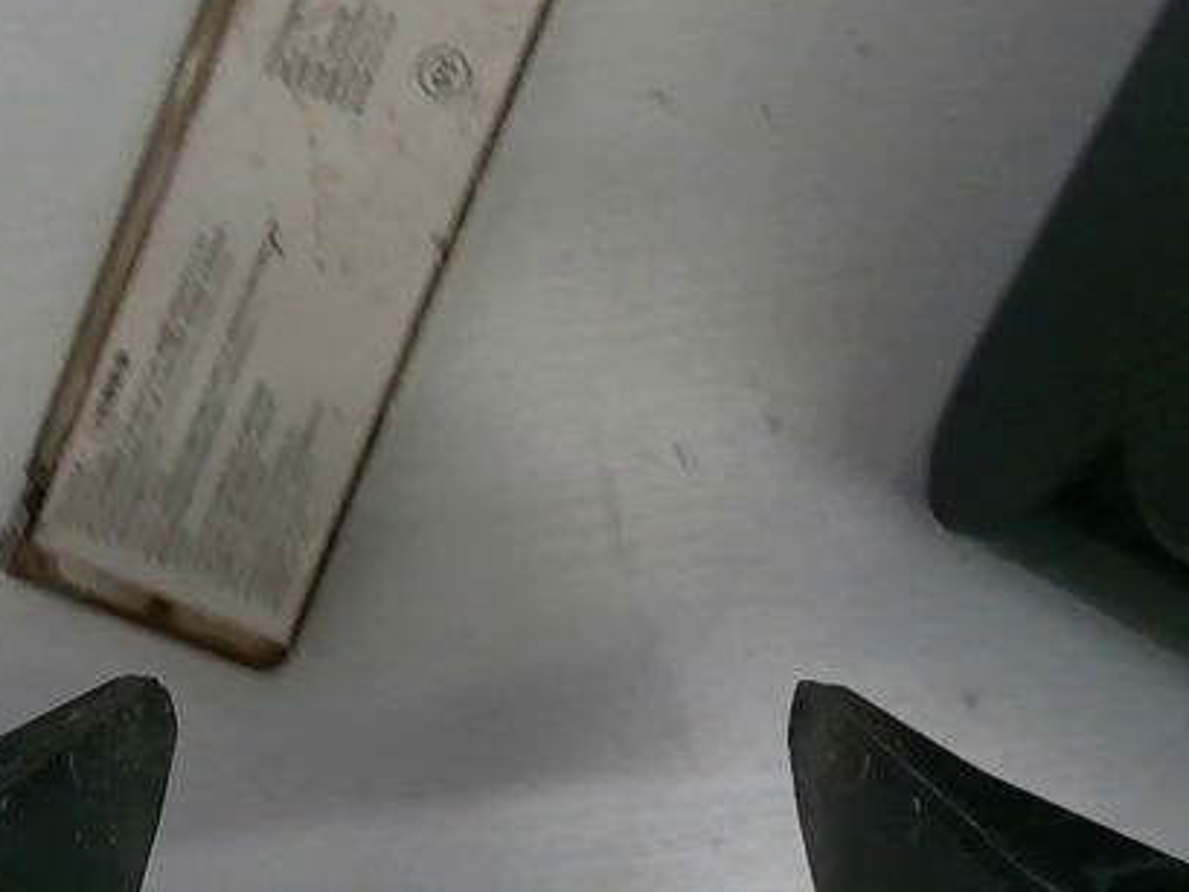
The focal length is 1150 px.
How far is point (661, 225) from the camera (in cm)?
20.0
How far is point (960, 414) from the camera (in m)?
0.190
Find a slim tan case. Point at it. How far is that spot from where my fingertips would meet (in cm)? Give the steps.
Where the fingertips would meet: pixel (474, 709), depth ≈ 14.9 cm
Slim tan case: pixel (283, 265), depth ≈ 18.8 cm
Ahead = object depth - fingertip depth = 18.8 - 14.9 = 3.9 cm
Right of the fingertips ≈ -3.3 cm
Down from the fingertips ≈ -6.9 cm
Straight-line distance = √(ahead² + right² + down²) = √(3.9² + (-3.3)² + (-6.9)²) = 8.6 cm
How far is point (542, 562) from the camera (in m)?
0.204
